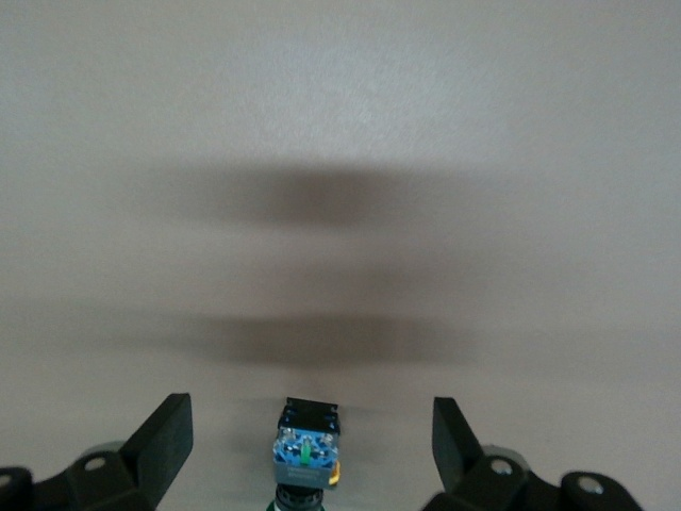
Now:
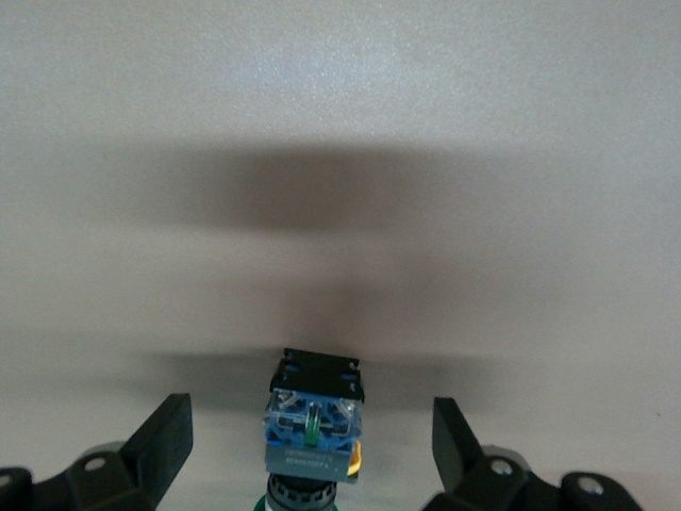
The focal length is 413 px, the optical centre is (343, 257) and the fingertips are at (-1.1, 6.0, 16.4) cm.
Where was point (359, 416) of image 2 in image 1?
[336, 445]
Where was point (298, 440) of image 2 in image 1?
[296, 460]
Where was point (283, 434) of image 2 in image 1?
[286, 457]
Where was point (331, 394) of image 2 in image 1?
[317, 430]
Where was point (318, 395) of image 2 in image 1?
[309, 431]
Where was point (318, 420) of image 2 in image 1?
[309, 447]
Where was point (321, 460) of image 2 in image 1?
[312, 474]
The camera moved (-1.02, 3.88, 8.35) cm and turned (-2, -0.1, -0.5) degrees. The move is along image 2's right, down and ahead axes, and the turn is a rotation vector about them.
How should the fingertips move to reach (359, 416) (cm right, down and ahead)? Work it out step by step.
In image 1: (336, 445)
Lens distortion: small
Without the rotation = (336, 445) rotated by (2, 0.1, 0.5) degrees = (335, 428)
Disparity in x = 335 - 359 = -24 px
Pixels from centre = 335 - 343 = -8 px
Depth = (focal length * move right - pixels from centre * move ahead) / disparity = (413 * (-1.02) - (-8) * 8.35) / (-24) = (-421.26 - (-66.8)) / (-24) = -354.46 / (-24) = 14.8 cm
Right of the camera = (x - centre x) * depth / focal length = (359 - 343) * 14.8 / 413 = 0.6 cm
Down from the camera = (y - centre y) * depth / focal length = (416 - 257) * 14.8 / 413 = 5.7 cm
Offset = (right, down, depth) - fingertips = (0.6, 5.7, 14.8) - (-1.1, 6.0, 16.4) = (1.7, -0.3, -1.6) cm
Between the fingers? yes
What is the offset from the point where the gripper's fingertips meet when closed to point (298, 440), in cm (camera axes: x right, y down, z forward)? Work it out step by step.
In image 1: (296, 460)
Lens distortion: small
Without the rotation = (296, 460) rotated by (2, 0.1, 0.5) degrees = (296, 442)
Disparity in x = 296 - 298 = -2 px, too small to triangulate
Depth by eye: about 15.0 cm
Right of the camera = (x - centre x) * depth / focal length = (298 - 343) * 15.0 / 413 = -1.6 cm
Down from the camera = (y - centre y) * depth / focal length = (440 - 257) * 15.0 / 413 = 6.6 cm
Offset = (right, down, depth) - fingertips = (-1.6, 6.6, 15.0) - (-1.1, 6.0, 16.4) = (-0.5, 0.6, -1.4) cm
Between the fingers? yes
